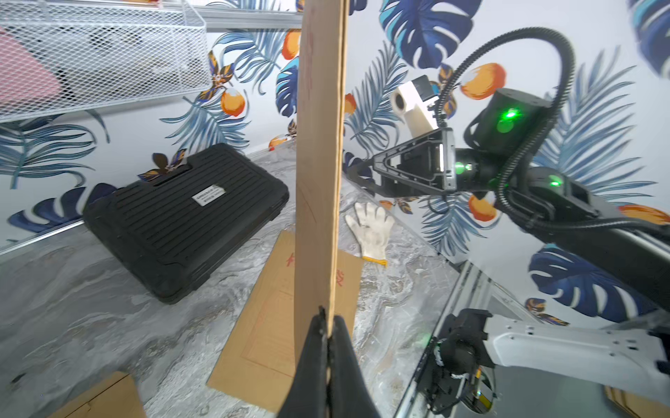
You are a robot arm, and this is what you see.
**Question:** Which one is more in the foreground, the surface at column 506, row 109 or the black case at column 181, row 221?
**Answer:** surface at column 506, row 109

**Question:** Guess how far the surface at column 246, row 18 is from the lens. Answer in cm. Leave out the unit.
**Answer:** 54.8

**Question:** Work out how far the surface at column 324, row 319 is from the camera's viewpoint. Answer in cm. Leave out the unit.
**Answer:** 8.6

